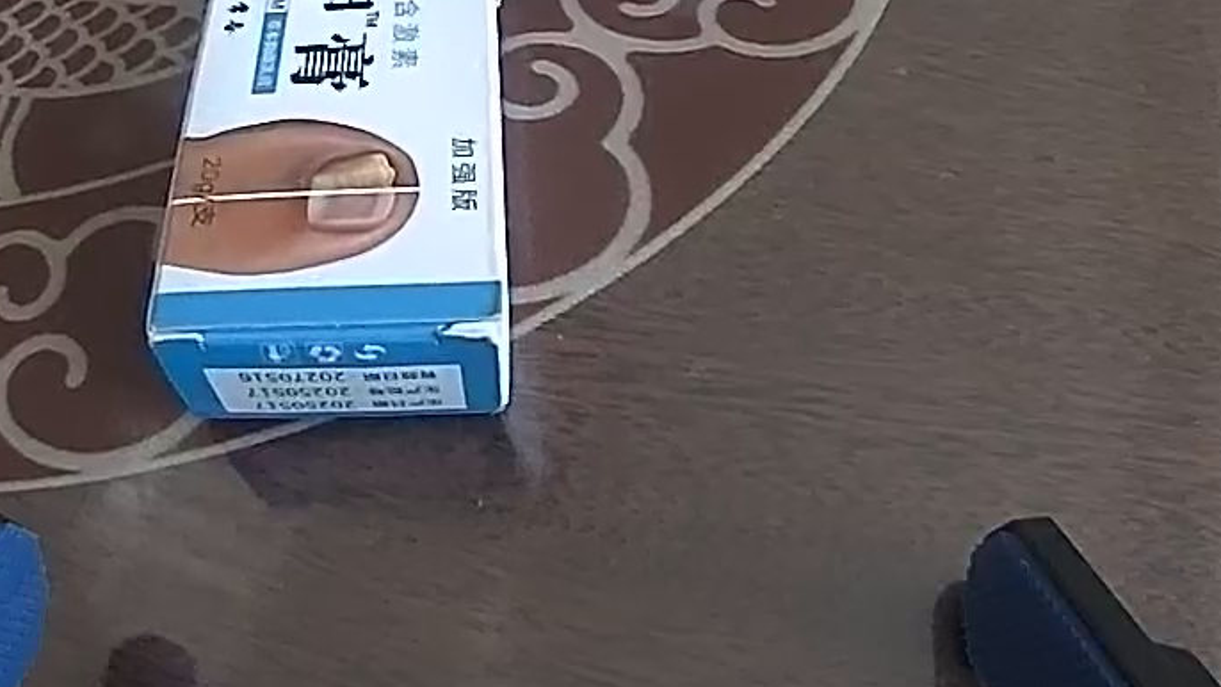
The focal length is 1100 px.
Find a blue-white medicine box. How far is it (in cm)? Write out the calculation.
Pixel: (347, 52)
Endpoints: (196, 62), (499, 58)
Span in pixels = √((499 - 196)² + (62 - 58)²) = 303 px
Physical span ≈ 4.0 cm
Distance from the camera = focal length × physical span / span in pixels = 1100 × 4.0 / 303 = 14.5 cm
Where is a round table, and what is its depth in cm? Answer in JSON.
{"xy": [1193, 88], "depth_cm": 15.4}
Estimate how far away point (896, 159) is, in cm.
15.2
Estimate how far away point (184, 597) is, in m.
0.124
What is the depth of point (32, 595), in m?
0.109
